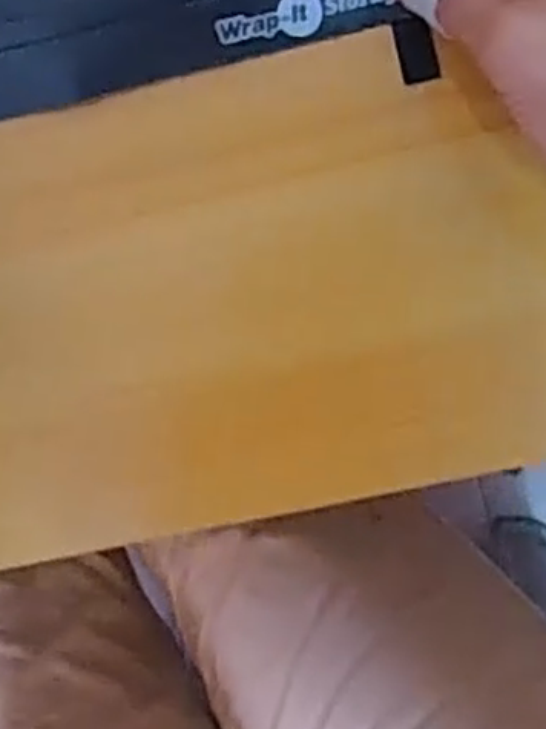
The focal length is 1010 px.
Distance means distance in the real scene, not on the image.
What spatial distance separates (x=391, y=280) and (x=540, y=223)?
0.151 feet

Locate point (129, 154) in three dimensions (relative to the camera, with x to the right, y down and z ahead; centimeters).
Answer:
(-4.3, -6.3, 29.4)

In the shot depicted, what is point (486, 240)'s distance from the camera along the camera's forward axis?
30.6 centimetres

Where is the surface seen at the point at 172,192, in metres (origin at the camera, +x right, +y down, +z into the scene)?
(-0.030, -0.052, 0.300)

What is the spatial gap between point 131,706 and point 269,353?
0.241 meters

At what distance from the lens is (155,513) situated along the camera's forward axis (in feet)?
1.012

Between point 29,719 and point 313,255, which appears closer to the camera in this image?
point 313,255

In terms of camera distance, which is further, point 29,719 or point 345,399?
point 29,719

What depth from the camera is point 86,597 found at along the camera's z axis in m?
0.498

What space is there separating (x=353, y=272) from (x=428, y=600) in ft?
0.609

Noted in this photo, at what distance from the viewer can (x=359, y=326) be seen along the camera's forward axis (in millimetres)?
312

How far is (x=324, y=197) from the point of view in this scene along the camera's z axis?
12.06 inches

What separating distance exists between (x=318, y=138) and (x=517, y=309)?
0.255 feet

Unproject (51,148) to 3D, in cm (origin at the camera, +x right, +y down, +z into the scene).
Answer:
(-6.5, -6.4, 28.9)

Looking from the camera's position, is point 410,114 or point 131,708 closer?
point 410,114

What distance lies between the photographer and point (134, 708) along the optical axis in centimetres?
47.9

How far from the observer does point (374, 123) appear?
300 millimetres

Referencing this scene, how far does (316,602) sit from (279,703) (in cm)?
4.8

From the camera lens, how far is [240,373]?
31.1 centimetres

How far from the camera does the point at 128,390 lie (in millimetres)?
307

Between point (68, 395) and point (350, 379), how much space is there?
8.6 centimetres
